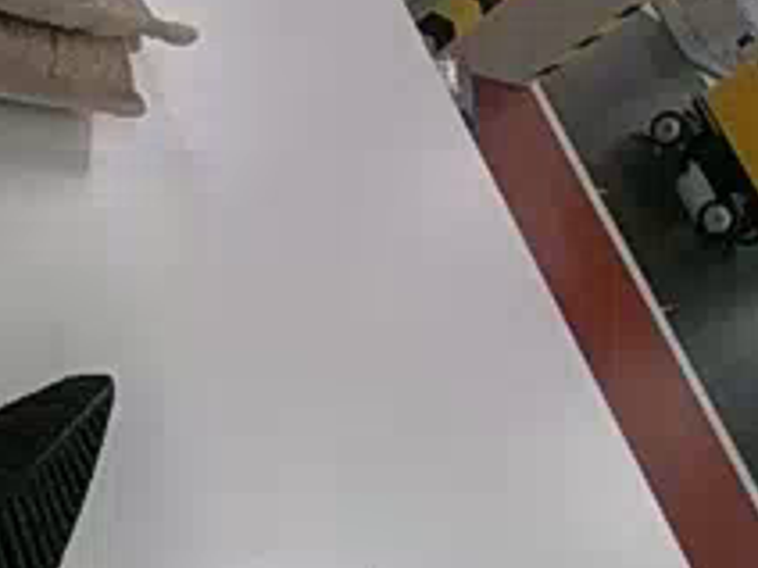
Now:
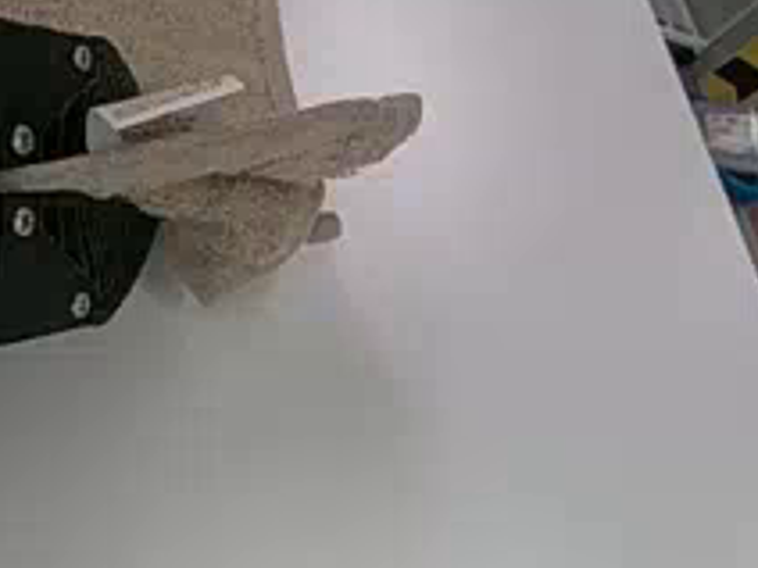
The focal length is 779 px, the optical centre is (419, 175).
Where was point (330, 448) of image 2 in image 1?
[162, 116]
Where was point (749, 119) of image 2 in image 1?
[446, 64]
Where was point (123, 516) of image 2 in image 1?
[31, 128]
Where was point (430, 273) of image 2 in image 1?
[212, 30]
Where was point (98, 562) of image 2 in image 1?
[21, 149]
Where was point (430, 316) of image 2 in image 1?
[216, 55]
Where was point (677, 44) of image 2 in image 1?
hidden
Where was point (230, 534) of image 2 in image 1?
[105, 150]
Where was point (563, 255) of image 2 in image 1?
[303, 37]
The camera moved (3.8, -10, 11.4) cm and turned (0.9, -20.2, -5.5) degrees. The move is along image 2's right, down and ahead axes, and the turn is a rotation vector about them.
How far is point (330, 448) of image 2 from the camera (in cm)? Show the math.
Same point in image 1: (162, 116)
Lens distortion: small
Corrected for the turn = (162, 116) rotated by (-0.9, 20.2, 5.5) degrees = (451, 121)
Shift in y = 121 − 448 = -327 px
Pixels from centre = 121 − 175 = -54 px
Depth = (focal length × move down − pixels from centre × move ahead) / shift = (779 × (-10) − (-54) × 11.4) / (-327) = (-7790 − (-615.6)) / (-327) = -7174.4 / (-327) = 21.9 cm
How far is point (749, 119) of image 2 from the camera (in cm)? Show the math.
Same point in image 1: (446, 64)
Lens distortion: small
Corrected for the turn = (446, 64) rotated by (-0.9, 20.2, 5.5) degrees = (747, 85)
Shift in y = 85 − 119 = -34 px
Pixels from centre = 85 − 175 = -90 px
Depth = (focal length × move down − pixels from centre × move ahead) / shift = (779 × (-10) − (-90) × 11.4) / (-34) = (-7790 − (-1026)) / (-34) = -6764 / (-34) = 198.9 cm
